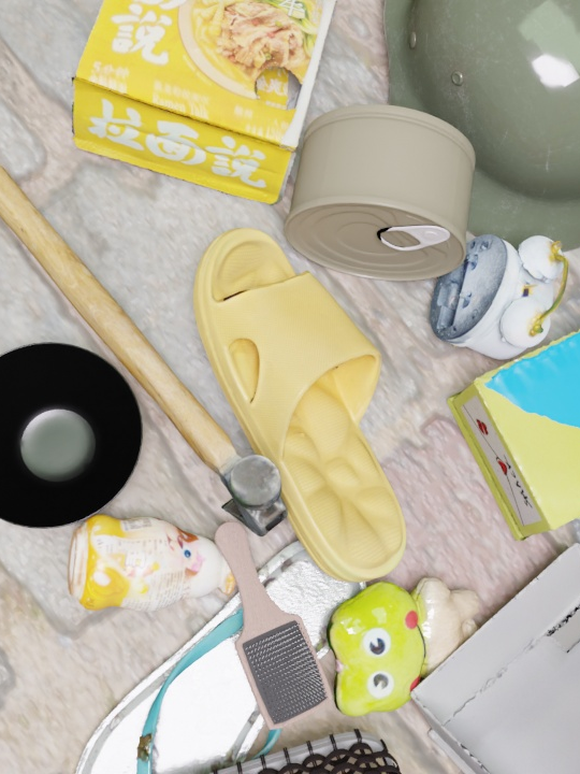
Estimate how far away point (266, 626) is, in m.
0.636
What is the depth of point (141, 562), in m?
0.626
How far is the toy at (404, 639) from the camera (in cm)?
66.7
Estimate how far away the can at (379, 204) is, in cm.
69.4
